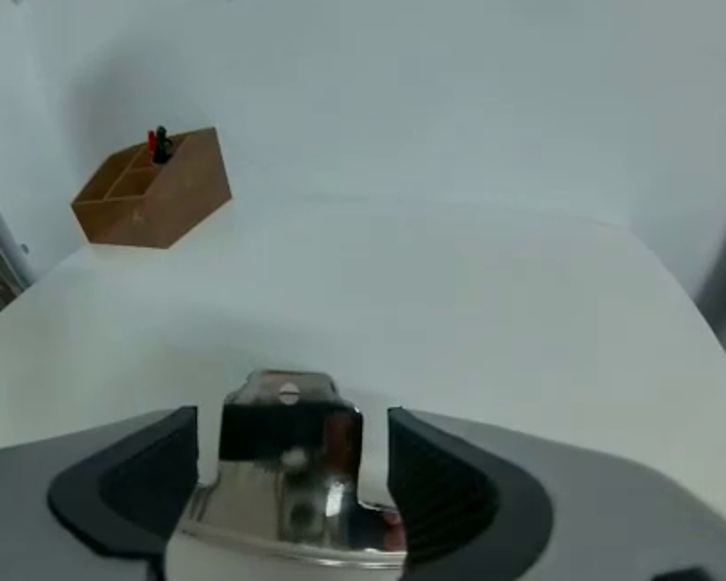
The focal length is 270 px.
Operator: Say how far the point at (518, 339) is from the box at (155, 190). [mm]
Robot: 384 mm
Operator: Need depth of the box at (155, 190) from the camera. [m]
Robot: 0.234 m
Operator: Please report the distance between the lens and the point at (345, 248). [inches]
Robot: 11.0 in
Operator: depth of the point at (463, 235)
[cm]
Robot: 30.1 cm
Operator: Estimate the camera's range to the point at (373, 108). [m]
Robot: 0.291 m
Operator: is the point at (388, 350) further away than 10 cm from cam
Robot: Yes
